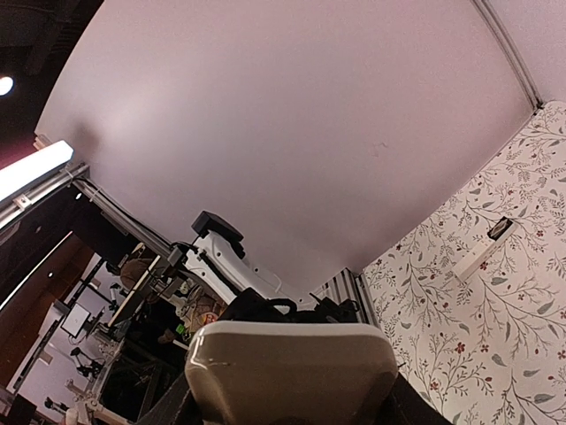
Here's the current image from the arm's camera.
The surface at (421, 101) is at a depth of 24.5 inches.
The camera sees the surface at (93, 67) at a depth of 22.4 inches.
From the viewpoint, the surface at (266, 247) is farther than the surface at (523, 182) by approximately 11.4 inches.
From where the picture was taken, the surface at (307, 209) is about 29.1 inches away.
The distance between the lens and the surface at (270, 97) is 24.5 inches.
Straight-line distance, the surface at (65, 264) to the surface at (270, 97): 188.5 inches.
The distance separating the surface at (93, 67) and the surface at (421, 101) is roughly 31.0 inches.
